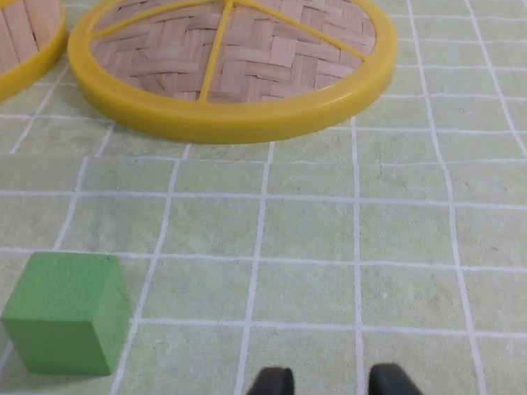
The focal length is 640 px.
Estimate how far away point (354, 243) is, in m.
0.311
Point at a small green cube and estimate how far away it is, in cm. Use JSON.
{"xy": [65, 310], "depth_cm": 23.5}
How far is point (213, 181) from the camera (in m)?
0.341
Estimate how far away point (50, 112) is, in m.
0.393
